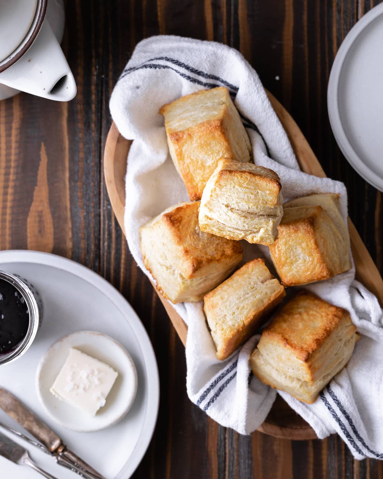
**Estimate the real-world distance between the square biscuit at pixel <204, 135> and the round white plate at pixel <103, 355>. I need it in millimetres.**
182 mm

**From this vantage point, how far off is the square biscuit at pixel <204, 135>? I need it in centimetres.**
44.7 cm

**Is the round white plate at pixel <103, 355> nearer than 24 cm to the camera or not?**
No

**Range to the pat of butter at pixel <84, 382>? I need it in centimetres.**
49.5 cm

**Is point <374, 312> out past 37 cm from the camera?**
Yes

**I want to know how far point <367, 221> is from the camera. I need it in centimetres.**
52.0 cm

